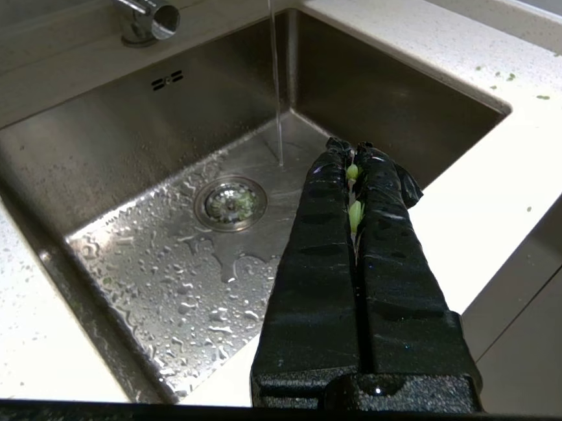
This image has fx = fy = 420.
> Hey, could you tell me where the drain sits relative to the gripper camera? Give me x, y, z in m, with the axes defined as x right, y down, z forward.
(-0.127, 0.012, 0.697)
